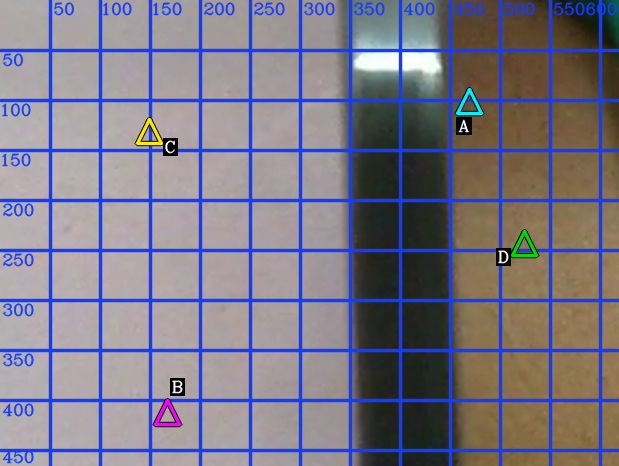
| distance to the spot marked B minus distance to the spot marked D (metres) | 0.128 |
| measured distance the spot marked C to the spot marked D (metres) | 0.148 |
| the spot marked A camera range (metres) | 0.105 |
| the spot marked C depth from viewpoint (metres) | 0.231 |
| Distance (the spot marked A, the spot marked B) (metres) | 0.146 |
